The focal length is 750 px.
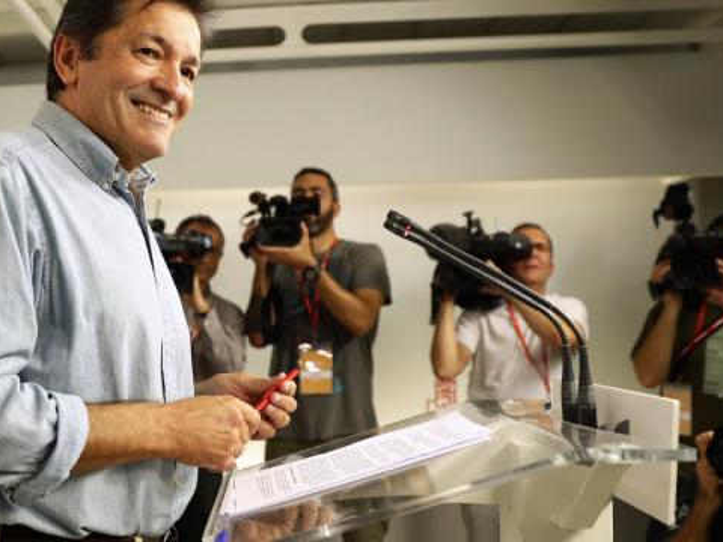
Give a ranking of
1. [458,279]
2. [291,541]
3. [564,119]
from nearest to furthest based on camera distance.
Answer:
[291,541]
[458,279]
[564,119]

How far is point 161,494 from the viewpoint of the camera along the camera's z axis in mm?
924

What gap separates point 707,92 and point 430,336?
1.67 m

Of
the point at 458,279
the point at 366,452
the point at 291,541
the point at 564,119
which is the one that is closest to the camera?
the point at 291,541

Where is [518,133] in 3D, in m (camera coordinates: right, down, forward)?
(0.71, -0.62, 3.41)

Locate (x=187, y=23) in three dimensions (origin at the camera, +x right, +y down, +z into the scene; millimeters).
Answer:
(-238, -339, 1028)

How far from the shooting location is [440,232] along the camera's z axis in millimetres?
2650

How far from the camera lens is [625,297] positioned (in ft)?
11.7

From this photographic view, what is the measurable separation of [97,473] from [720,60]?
3.40 m

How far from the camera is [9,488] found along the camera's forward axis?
31.4 inches

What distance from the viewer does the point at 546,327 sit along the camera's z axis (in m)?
2.60

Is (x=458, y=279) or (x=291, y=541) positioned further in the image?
(x=458, y=279)

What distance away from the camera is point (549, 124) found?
3.40 metres

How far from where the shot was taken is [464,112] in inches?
135

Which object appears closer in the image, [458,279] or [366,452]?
[366,452]

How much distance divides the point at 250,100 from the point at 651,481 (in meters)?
2.91

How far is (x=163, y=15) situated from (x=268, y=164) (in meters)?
2.43

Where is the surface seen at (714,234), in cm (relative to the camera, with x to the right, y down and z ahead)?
(117, -12, 249)

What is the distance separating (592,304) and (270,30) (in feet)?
6.79

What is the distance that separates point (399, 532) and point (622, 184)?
2930mm

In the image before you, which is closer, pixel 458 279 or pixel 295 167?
pixel 458 279

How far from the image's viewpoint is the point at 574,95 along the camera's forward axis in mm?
3424

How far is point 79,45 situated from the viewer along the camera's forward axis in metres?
1.00
